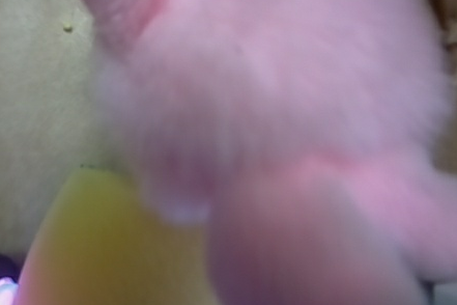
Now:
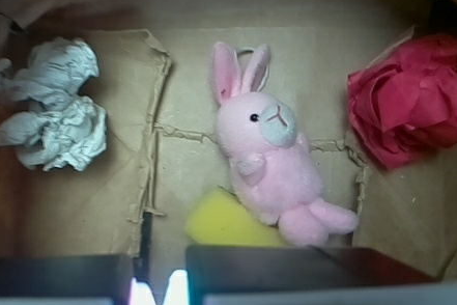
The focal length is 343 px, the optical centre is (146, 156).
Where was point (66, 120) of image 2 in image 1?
out of view
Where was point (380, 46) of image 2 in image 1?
out of view
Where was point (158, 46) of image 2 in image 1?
out of view
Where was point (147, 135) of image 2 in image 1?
out of view
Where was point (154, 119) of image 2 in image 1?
out of view
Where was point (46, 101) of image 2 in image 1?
out of view
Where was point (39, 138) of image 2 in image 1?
out of view
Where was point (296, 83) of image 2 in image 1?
out of view
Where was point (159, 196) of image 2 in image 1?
out of view
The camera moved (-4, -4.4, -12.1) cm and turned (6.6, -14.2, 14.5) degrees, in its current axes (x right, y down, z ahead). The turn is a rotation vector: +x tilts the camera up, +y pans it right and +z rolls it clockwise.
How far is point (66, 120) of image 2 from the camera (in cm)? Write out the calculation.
Same point in image 1: out of view, so can't triangulate
Depth ≈ 17.2 cm
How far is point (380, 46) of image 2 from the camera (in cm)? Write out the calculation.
Same point in image 1: out of view, so can't triangulate
Depth ≈ 17.7 cm
